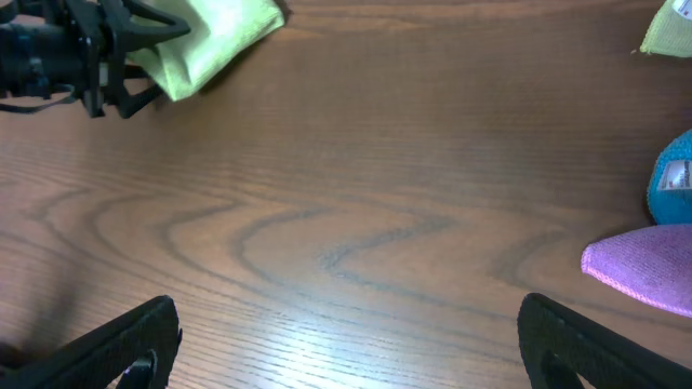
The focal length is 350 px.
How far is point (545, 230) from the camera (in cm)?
25.4
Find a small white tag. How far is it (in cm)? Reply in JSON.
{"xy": [674, 182], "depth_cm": 22.9}
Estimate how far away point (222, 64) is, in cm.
36.3
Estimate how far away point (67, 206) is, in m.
0.421
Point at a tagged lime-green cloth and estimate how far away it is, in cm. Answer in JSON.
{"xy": [229, 23], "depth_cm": 35.9}
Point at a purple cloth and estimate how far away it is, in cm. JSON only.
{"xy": [638, 260], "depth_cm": 21.9}
